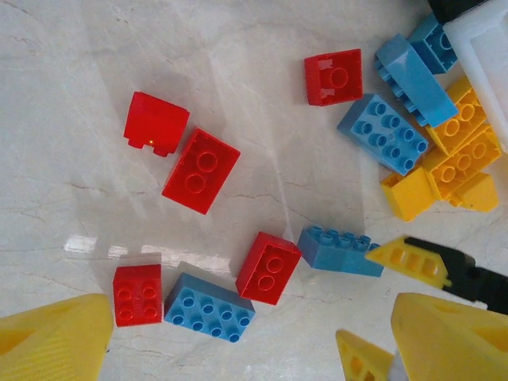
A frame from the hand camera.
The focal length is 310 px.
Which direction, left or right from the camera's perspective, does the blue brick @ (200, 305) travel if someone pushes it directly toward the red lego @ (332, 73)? Right
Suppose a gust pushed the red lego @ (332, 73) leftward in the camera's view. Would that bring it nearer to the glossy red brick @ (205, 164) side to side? Yes
